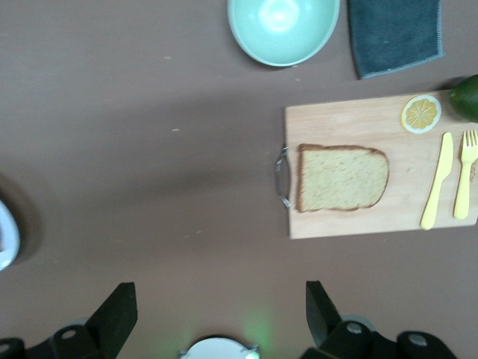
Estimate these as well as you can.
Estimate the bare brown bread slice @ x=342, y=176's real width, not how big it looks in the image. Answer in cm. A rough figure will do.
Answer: 15
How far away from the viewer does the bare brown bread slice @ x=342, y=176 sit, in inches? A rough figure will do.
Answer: 19
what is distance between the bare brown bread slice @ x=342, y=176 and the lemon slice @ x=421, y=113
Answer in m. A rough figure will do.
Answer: 0.15
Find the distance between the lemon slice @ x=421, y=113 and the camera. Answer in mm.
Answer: 437
